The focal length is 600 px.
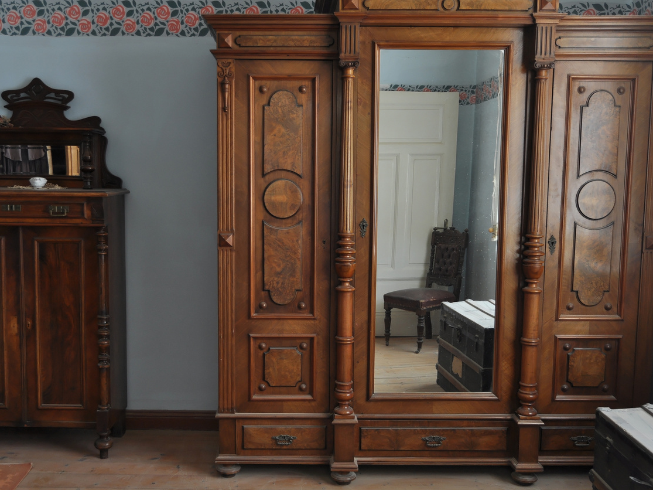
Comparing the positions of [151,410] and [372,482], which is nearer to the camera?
[372,482]

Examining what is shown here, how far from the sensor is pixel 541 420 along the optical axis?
2.83 metres

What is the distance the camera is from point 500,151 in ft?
9.06

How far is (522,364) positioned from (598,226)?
72 centimetres

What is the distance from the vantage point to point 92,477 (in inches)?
108

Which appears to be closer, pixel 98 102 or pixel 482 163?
pixel 482 163

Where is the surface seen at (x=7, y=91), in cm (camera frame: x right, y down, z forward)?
(-174, -84, 315)

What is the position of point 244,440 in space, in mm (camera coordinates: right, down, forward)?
(-391, 929, 2805)

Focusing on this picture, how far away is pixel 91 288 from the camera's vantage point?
2.95 m

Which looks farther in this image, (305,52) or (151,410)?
(151,410)

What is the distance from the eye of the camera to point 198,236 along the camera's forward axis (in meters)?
3.31

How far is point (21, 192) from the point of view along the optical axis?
2.79 m

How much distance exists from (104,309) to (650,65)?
278 centimetres

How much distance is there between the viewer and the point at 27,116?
317cm

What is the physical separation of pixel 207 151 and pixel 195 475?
168 cm

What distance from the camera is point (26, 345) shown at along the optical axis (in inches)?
116

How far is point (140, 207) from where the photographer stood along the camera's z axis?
3280 millimetres

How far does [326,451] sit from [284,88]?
1.70 m

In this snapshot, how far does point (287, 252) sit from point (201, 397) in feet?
3.84

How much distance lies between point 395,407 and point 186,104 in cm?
193

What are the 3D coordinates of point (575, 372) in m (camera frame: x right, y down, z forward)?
(1.16, 0.60, 2.88)
